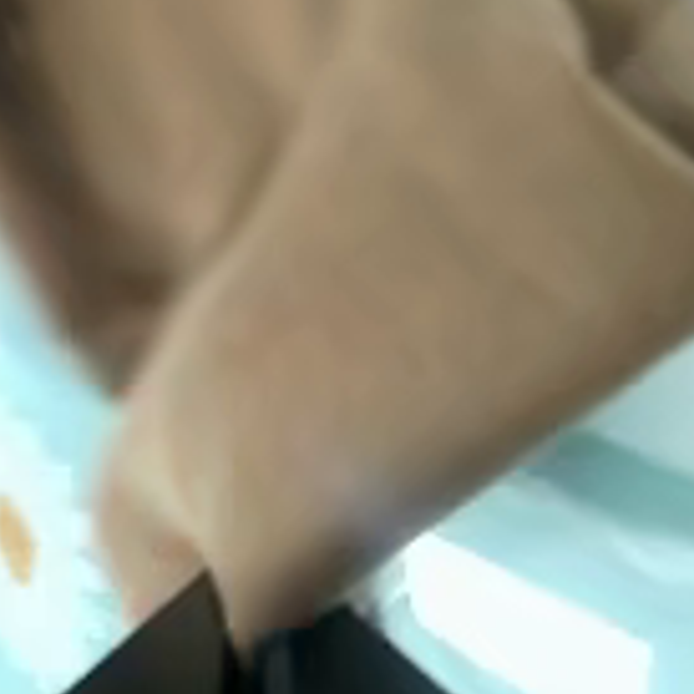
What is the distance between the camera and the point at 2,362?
442 millimetres

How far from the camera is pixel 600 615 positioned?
0.25 m

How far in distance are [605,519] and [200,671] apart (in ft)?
0.40

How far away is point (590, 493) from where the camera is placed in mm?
244

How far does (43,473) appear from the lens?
0.44 m

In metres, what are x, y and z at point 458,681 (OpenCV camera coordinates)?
(0.027, 0.082, 0.286)

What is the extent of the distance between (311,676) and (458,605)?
139 millimetres

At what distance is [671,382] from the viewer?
0.730 feet

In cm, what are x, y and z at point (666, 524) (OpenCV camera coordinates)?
(6.2, 3.5, 23.2)

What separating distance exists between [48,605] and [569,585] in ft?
0.90

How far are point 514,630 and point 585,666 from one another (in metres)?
0.02

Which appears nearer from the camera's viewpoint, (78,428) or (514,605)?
(514,605)

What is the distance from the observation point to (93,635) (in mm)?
437

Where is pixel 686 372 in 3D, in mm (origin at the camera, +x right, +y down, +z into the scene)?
(62, 5, 219)

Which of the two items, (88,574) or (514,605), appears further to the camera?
(88,574)

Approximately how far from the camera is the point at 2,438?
0.46m

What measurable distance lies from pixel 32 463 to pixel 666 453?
0.926 feet

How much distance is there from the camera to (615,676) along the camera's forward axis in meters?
0.25

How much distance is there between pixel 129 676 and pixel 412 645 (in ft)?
0.54

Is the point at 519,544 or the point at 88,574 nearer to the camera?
the point at 519,544

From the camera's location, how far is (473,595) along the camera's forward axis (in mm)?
276
